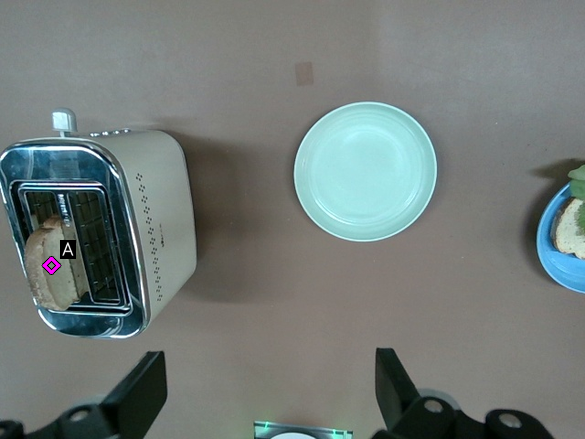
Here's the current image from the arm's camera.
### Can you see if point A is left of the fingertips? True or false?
True

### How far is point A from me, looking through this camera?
38.3 centimeters

